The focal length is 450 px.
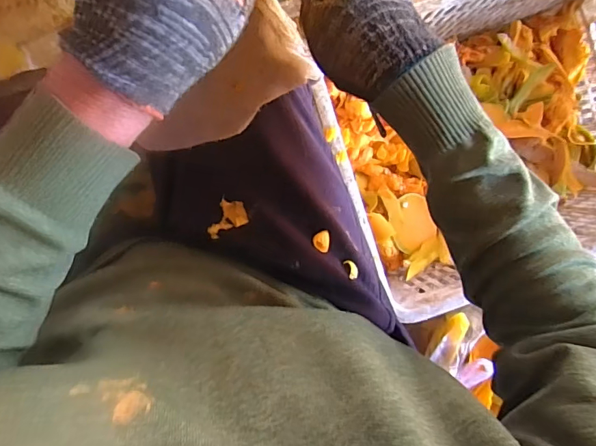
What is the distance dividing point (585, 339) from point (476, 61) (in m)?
0.569

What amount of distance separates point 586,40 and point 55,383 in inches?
32.86

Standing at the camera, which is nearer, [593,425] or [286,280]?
[593,425]

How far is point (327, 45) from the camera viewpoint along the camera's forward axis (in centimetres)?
27.3

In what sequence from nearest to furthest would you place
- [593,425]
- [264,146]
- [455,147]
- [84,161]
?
1. [593,425]
2. [84,161]
3. [455,147]
4. [264,146]

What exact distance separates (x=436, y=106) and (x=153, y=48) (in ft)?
0.516

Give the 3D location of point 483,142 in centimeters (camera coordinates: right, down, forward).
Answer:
(11.1, -4.9, 26.0)

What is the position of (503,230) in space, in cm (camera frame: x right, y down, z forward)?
(12.4, 0.4, 26.5)

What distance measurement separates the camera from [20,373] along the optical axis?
228mm

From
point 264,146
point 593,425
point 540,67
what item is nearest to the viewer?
point 593,425

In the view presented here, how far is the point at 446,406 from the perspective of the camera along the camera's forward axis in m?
0.228

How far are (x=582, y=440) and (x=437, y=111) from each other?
0.178 meters

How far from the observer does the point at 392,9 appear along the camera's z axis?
0.262 m

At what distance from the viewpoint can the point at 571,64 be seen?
69.8 centimetres

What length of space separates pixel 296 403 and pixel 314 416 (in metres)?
0.012

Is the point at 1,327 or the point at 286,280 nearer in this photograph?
the point at 1,327

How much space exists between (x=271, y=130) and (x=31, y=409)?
22.3cm

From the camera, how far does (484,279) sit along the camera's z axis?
0.959 ft

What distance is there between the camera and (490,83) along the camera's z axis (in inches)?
26.53

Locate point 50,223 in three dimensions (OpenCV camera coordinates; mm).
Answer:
(-129, -1, 246)

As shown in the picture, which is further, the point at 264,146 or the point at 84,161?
the point at 264,146

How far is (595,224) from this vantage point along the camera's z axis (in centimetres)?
58.3

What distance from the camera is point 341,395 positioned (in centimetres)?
21.9
